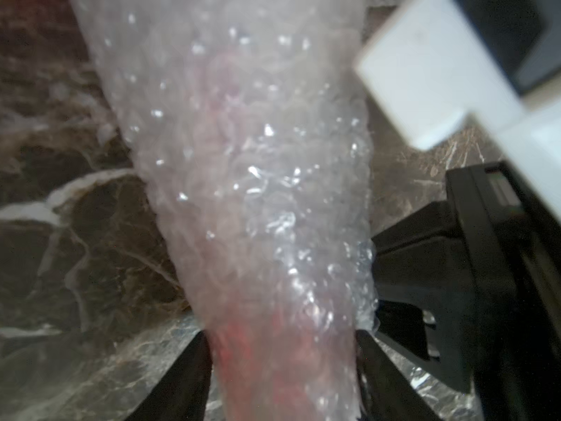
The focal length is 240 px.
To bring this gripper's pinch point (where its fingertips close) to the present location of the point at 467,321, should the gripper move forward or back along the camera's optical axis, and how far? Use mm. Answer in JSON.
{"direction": "back", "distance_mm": 17}

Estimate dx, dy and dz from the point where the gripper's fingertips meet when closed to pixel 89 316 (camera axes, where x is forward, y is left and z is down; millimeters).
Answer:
(7, 83, -7)

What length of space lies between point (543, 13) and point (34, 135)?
149 millimetres

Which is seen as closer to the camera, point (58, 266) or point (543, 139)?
point (543, 139)

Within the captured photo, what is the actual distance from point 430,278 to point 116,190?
129 mm

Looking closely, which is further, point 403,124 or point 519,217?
point 519,217

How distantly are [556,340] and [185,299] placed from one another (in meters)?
0.133

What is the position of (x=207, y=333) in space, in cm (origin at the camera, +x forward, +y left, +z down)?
(8.6, 2.7, 4.2)

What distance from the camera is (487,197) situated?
94 millimetres

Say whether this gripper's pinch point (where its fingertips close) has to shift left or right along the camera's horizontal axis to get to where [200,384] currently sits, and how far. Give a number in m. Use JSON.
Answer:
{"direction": "left", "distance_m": 0.028}

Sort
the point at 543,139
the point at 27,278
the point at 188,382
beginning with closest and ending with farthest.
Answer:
1. the point at 543,139
2. the point at 188,382
3. the point at 27,278

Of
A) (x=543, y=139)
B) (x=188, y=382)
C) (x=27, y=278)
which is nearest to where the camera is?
(x=543, y=139)

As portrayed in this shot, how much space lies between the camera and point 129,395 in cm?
11.0

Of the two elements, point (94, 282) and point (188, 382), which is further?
point (94, 282)

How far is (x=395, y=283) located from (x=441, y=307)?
1.6 cm

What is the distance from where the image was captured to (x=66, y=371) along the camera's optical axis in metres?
0.101

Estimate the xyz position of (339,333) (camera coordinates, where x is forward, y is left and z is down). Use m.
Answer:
(0.081, -0.020, 0.040)

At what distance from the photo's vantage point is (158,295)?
4.40 inches

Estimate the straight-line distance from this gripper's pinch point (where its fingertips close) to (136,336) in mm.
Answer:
69

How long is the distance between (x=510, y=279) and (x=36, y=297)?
0.170 m

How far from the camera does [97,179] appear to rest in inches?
3.92

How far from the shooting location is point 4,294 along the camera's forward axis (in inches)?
3.59

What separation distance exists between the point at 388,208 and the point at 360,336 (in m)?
0.099

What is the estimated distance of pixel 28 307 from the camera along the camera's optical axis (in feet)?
0.309

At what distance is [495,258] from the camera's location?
76 millimetres

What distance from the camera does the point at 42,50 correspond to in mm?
90

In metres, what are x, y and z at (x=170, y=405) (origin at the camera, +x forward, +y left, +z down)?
(0.062, 0.029, 0.048)
